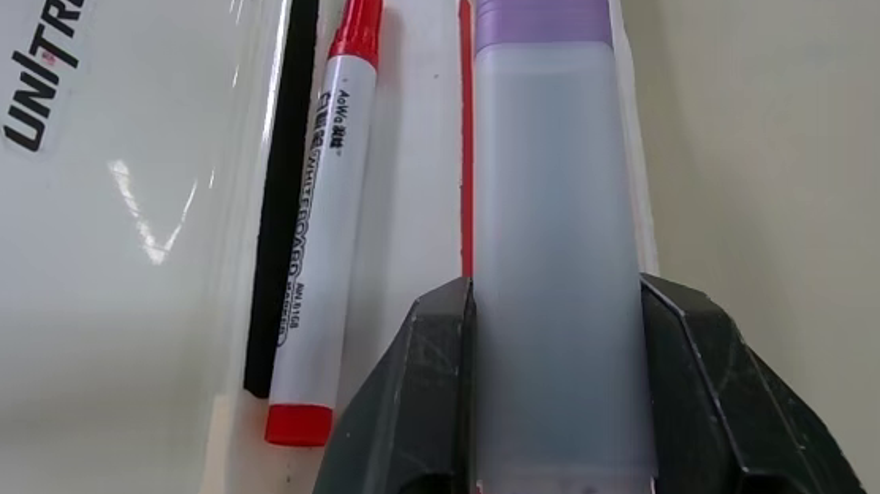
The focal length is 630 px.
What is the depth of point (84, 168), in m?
0.12
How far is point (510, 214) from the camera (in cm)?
9.9
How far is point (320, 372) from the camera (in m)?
0.13
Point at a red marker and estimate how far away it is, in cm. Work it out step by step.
Location: (309, 342)
Edge pixels: (299, 206), (357, 214)
Size in the image = sqrt((357 - 299)**2 + (214 - 206)**2) = 59 px
Physical size ~ 1.3 cm
Depth = focal length * physical size / size in the image = 630 * 1.3 / 59 = 13.9 cm
